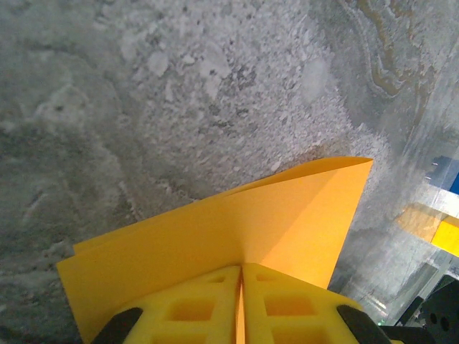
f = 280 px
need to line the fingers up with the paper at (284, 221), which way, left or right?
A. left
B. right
B. right

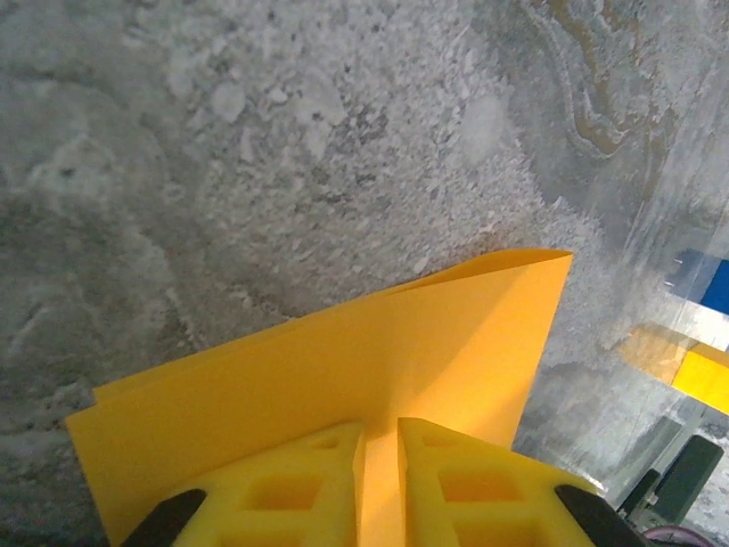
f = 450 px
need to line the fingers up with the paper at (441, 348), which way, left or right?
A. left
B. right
B. right

